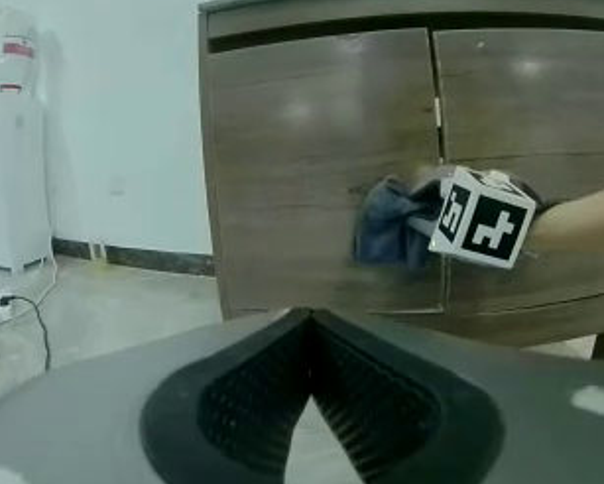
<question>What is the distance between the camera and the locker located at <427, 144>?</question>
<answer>15.6in.</answer>
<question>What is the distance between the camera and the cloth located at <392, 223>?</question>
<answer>16.2in.</answer>
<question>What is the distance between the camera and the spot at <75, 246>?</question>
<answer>52.2in.</answer>
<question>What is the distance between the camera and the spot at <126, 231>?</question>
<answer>48.4in.</answer>
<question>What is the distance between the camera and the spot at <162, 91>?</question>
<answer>39.6in.</answer>
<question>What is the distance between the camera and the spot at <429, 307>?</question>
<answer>18.5in.</answer>
